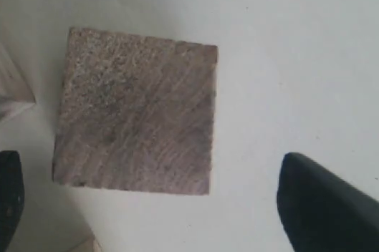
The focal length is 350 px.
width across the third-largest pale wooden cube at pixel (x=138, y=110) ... 49 millimeters
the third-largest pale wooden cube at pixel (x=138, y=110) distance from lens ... 113 millimeters
